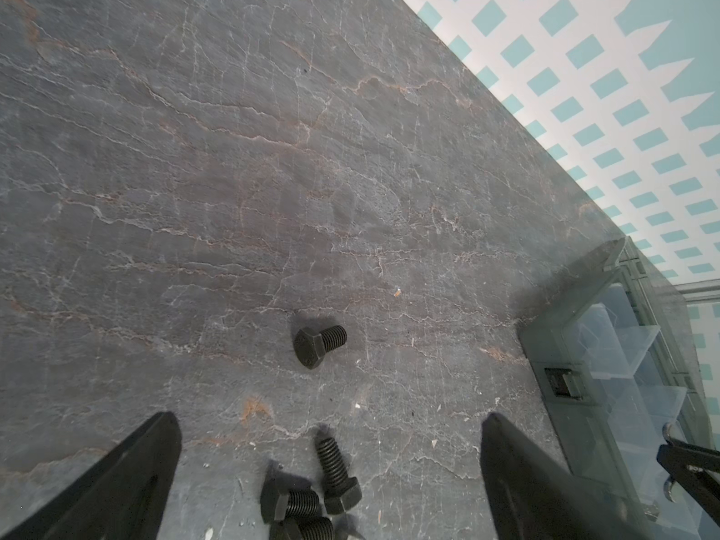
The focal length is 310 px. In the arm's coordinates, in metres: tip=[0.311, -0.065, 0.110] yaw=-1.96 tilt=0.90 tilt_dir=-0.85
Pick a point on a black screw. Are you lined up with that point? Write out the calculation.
Black screw: at (282, 501)
Spot straight below the gripper: (237, 400)
Offset right in the picture ≈ 0.023 m
Offset up in the picture ≈ -0.046 m
Picture right, in the arm's axes = (cos(yaw), sin(yaw)) = (cos(-1.96), sin(-1.96)) = (-0.379, -0.925)
Picture up, in the arm's axes = (-sin(yaw), cos(yaw)) = (0.925, -0.379)
Move = offset right × picture right + offset up × picture up = 0.023 × (-0.379, -0.925) + (-0.046) × (0.925, -0.379) = (-0.051, -0.004) m
Target = tip + move = (0.311, -0.065) + (-0.051, -0.004) = (0.260, -0.069) m
Length of the move = √((-0.051)² + (-0.004)²) = 0.051 m
Lined up (within 0.02 m)? 0.051 ≥ 0.02, so no
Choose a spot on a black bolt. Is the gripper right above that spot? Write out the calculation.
Black bolt: at (312, 343)
Spot straight below the gripper: (237, 400)
Offset right in the picture ≈ 0.038 m
Offset up in the picture ≈ 0.029 m
Picture right, in the arm's axes = (cos(yaw), sin(yaw)) = (cos(-1.96), sin(-1.96)) = (-0.379, -0.925)
Picture up, in the arm's axes = (-sin(yaw), cos(yaw)) = (0.925, -0.379)
Move = offset right × picture right + offset up × picture up = 0.038 × (-0.379, -0.925) + 0.029 × (0.925, -0.379) = (0.012, -0.046) m
Target = tip + move = (0.311, -0.065) + (0.012, -0.046) = (0.323, -0.111) m
Length of the move = √(0.012² + (-0.046)²) = 0.048 m
Lined up (within 0.02 m)? 0.048 ≥ 0.02, so no
